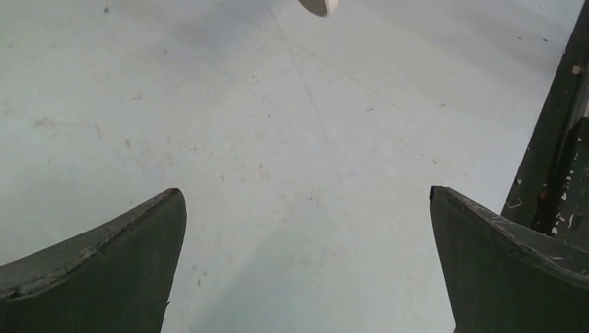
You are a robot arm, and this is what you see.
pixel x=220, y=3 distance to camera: 0.356 metres.
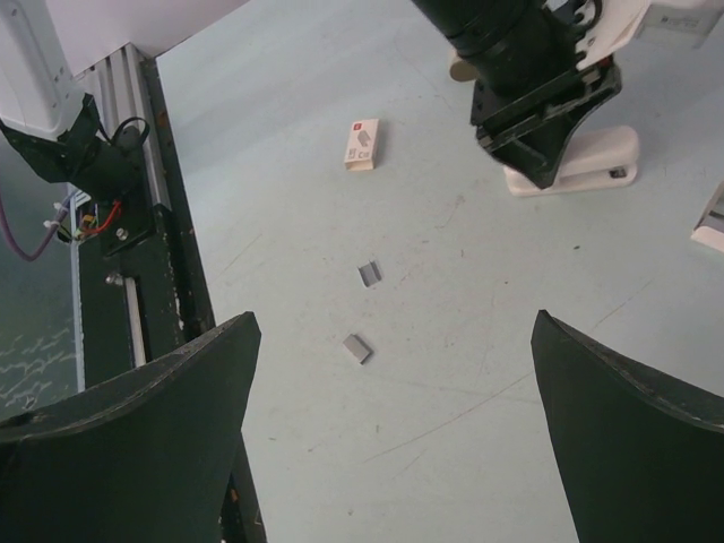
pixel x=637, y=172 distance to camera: 0.396 metres.
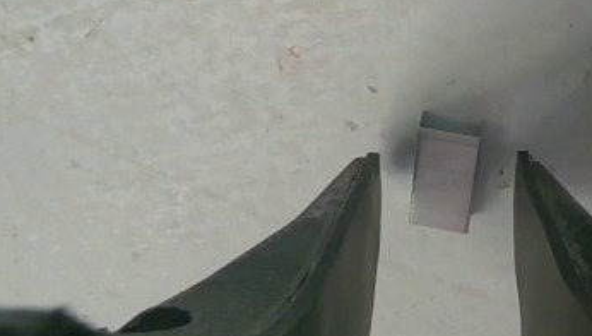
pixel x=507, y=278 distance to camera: 0.168 metres.
